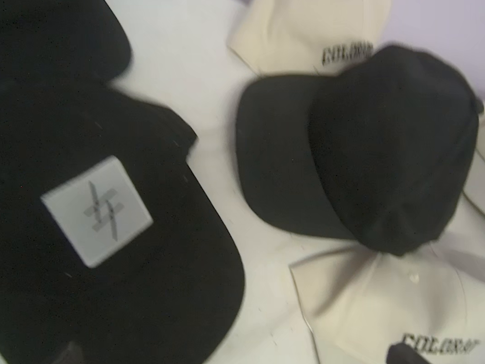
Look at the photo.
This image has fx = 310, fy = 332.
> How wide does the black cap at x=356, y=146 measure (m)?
0.208 m
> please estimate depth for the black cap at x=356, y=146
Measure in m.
0.273 m
